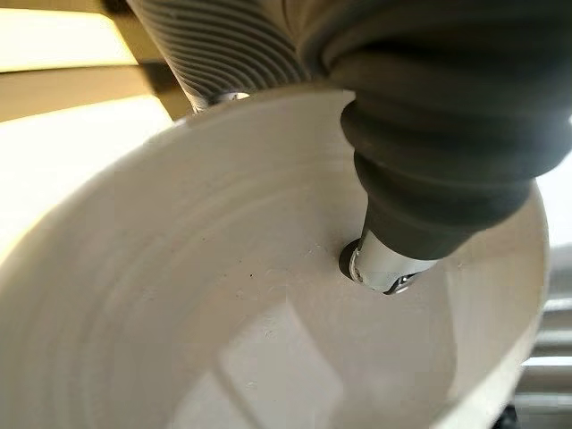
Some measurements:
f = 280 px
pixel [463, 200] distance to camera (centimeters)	7
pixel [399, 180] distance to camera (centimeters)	8
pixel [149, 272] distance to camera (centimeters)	14
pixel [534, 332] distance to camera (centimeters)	14
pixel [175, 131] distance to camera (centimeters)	10
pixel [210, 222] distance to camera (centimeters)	14
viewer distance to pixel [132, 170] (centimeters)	11
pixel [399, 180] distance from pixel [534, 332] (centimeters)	13
